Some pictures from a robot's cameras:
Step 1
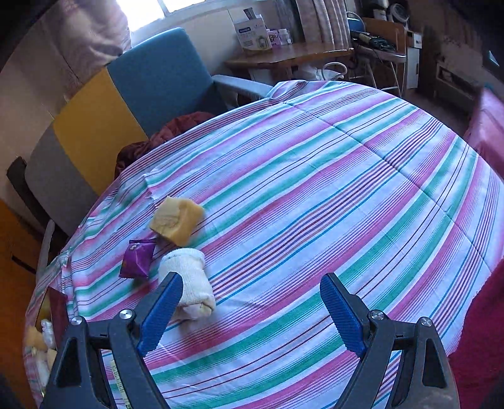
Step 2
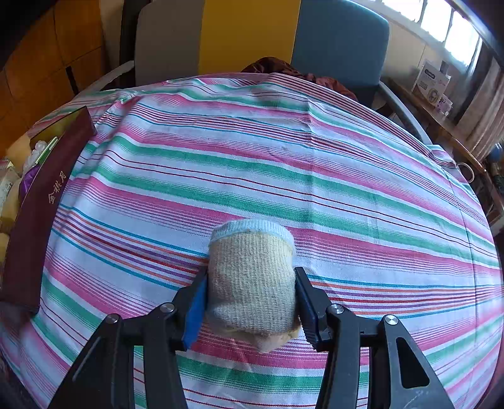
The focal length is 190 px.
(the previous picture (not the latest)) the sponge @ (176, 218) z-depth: 22.7 cm
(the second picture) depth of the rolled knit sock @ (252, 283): 9.7 cm
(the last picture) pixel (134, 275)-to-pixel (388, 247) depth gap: 3.0 cm
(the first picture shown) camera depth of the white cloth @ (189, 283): 16.6 cm
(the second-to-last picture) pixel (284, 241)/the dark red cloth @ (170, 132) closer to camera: Pixel (284, 241)
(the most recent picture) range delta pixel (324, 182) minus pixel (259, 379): 9.0 cm
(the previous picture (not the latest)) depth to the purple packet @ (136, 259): 21.5 cm
